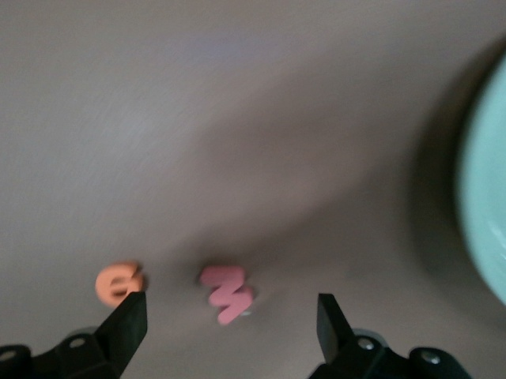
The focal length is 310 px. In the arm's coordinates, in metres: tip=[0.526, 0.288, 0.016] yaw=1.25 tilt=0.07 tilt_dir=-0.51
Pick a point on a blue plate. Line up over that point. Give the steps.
Blue plate: pixel (480, 183)
Going straight down, the gripper lands at: (236, 285)
Offset right in the image ~ 0.127 m
Offset up in the image ~ 0.062 m
Image right, in the arm's axes = (cos(yaw), sin(yaw)) = (cos(1.25), sin(1.25)) = (0.315, 0.949)
Image up, in the arm's axes = (-sin(yaw), cos(yaw)) = (-0.949, 0.315)
Move = offset right * image right + offset up * image up = 0.127 * (0.315, 0.949) + 0.062 * (-0.949, 0.315) = (-0.019, 0.140) m
Target = tip + move = (0.526, 0.288) + (-0.019, 0.140) = (0.507, 0.428) m
Length of the move = sqrt((-0.019)**2 + 0.140**2) = 0.141 m
Lined up already (within 0.02 m)? 0.141 >= 0.02, so no
